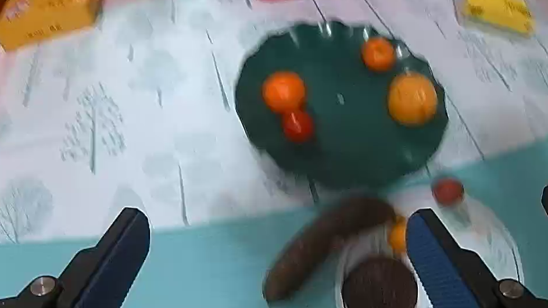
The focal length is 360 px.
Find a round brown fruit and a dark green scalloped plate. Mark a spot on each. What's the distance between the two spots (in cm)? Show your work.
Round brown fruit: at (380, 292), depth ≈ 23.5 cm
Dark green scalloped plate: at (334, 153), depth ≈ 36.8 cm
Offset across the image ≈ 9.5 cm
Depth offset = 36.8 - 23.5 = 13.3 cm
Distance = √(offset across the image² + depth offset²) = √(9.5² + 13.3²) = 16.3 cm
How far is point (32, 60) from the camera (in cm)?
46.0
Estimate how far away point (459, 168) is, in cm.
36.0
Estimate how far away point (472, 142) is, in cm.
38.1
